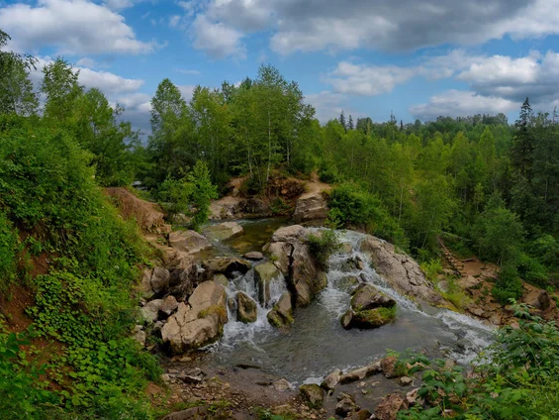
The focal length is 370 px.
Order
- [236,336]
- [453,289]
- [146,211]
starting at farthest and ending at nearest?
1. [453,289]
2. [146,211]
3. [236,336]

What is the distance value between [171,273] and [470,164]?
2115 inches

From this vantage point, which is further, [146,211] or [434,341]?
[146,211]

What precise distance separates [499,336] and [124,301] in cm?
886

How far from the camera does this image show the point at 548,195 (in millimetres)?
39968

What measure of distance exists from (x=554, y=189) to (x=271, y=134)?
104 feet

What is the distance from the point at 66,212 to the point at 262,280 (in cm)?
825

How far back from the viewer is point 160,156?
40.6 metres

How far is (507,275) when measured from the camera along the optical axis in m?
30.1

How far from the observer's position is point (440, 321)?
15.9 metres

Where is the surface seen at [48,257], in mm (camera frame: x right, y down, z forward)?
(-5928, 1207, 9471)

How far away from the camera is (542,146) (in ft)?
133

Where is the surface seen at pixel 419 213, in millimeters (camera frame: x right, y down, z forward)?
(13125, 318, 34064)

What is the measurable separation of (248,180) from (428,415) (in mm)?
34911

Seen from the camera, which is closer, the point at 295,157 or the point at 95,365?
the point at 95,365

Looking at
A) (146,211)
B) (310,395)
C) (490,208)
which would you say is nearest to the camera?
(310,395)

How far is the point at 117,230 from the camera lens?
522 inches

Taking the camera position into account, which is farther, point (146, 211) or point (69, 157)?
point (146, 211)

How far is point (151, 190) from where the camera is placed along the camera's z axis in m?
31.4

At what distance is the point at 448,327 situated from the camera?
50.2 ft

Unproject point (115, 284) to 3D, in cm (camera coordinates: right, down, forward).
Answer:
(-490, 223, 1098)

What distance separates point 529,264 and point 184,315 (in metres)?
33.3

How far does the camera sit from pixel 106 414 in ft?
19.8
